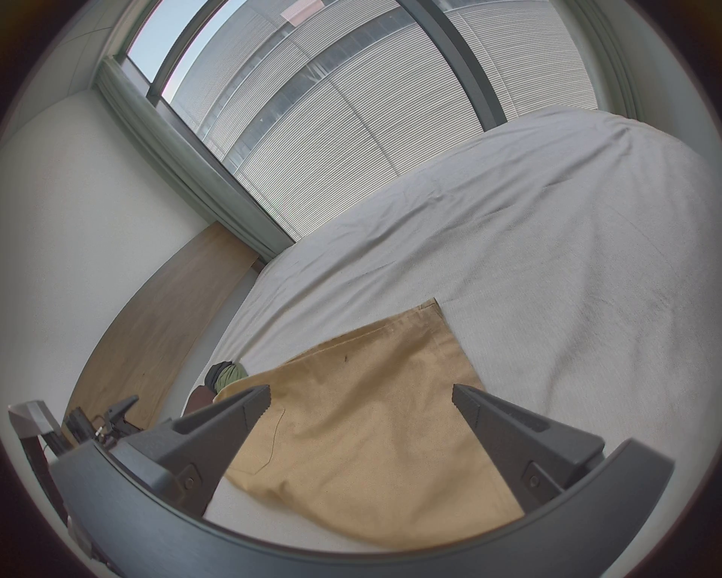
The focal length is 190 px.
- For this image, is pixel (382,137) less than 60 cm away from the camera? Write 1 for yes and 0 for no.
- 0
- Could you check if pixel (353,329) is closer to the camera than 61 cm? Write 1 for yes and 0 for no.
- 1
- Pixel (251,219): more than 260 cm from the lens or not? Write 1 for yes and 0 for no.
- 0
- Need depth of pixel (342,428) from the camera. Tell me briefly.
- Close to 19.0 cm.
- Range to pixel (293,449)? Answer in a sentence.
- It's roughly 18.8 cm from the lens.
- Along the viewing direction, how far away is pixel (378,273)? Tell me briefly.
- 37.5 cm, roughly.
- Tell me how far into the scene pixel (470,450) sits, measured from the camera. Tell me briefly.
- Around 11.3 cm.
